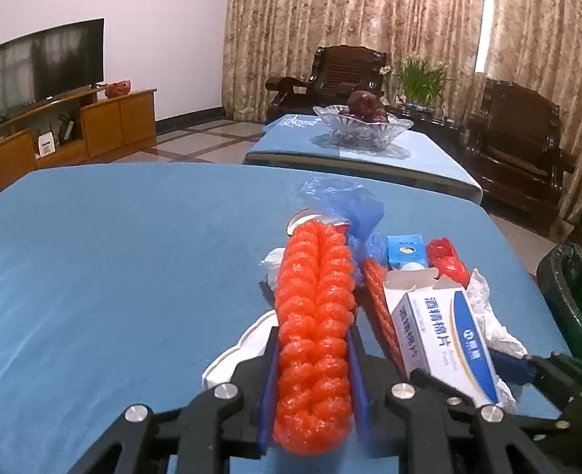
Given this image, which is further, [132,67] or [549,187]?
[132,67]

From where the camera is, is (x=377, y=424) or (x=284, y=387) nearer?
(x=377, y=424)

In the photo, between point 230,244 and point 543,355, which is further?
point 230,244

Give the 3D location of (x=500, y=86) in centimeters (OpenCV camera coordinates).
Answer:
(171.6, -133.5, 181.6)

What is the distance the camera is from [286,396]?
9.0cm

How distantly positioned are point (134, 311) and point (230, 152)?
7.604ft

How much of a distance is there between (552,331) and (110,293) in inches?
19.13

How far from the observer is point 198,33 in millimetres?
2906

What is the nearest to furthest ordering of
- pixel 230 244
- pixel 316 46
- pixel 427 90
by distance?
pixel 230 244, pixel 427 90, pixel 316 46

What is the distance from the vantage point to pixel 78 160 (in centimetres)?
202.7

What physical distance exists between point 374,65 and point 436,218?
2512mm

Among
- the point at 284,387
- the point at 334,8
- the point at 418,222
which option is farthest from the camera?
the point at 334,8

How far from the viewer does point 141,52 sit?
240.8 cm

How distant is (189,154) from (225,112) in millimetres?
1757

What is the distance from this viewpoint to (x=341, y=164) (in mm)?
648

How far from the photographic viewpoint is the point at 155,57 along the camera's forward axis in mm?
2586

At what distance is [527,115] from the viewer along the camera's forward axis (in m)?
1.71

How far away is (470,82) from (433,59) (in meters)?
0.39

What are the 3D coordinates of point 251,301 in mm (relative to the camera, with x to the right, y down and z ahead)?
(-37, 59, 268)

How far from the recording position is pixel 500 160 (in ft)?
5.22

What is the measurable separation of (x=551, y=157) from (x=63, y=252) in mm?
2529

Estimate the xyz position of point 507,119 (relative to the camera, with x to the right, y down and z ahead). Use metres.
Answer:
(1.737, -1.022, 1.827)

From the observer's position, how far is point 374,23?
88.32 inches
